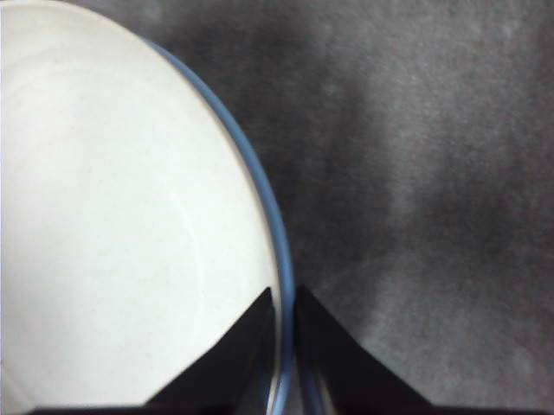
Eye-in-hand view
The estimated depth of the surface at (484, 181) from the camera is 0.143 m.
Looking through the camera, the surface at (279, 87) is about 0.184 m away.
Between the surface at (95, 299) and the surface at (508, 386), the one lying at greater depth is the surface at (95, 299).
In this image, the depth of the surface at (329, 164) is roughly 0.168 m.
Looking through the camera, the surface at (537, 101) is about 0.139 m away.
The distance from the surface at (160, 284) to the surface at (508, 386) is 0.131 m.
The camera sees the surface at (160, 284) at a depth of 0.156 m.
